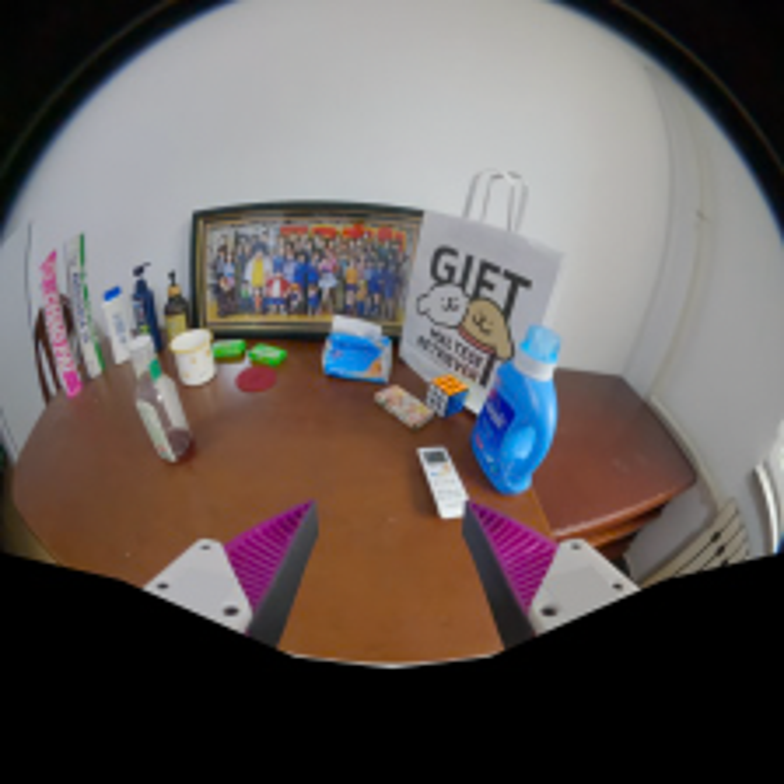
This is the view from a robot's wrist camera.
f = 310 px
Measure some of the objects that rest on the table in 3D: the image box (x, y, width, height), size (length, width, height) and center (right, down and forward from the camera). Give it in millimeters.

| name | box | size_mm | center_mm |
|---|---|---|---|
| white remote control | [416, 448, 53, 70] | [127, 51, 21] | [74, 131, 431] |

